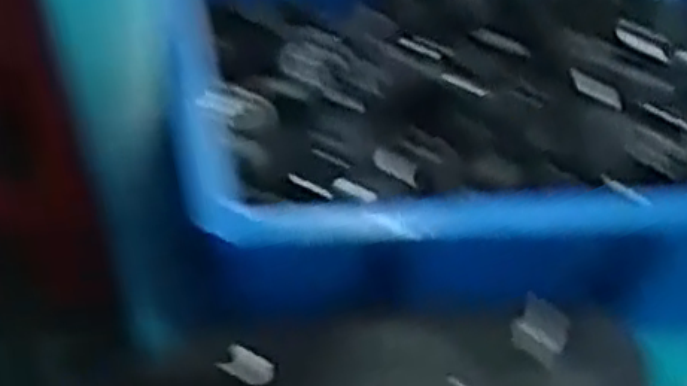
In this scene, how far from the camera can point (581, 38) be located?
693 mm

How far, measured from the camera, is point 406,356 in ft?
1.35

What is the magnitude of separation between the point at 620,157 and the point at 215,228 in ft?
0.92

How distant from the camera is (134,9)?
103.0 centimetres

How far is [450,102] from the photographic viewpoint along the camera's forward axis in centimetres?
57.5

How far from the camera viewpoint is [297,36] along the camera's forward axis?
60.7 centimetres

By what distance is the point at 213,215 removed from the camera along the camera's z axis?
426 millimetres

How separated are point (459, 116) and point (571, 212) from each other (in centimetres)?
12.5

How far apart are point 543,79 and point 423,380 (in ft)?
0.88

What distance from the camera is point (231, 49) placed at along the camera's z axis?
64.2 centimetres

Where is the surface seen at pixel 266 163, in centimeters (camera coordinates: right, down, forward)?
(-4.3, -1.6, 54.1)

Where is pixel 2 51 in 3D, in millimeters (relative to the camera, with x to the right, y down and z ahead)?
(-454, -190, 1275)

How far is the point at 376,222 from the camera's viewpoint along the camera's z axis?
1.439 feet

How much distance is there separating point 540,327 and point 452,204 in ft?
0.22

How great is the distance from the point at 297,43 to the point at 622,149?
20.0 cm

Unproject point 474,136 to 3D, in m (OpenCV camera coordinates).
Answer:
(0.072, -0.031, 0.571)

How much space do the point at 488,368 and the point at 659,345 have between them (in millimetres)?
161

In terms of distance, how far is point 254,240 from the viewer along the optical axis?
0.43m
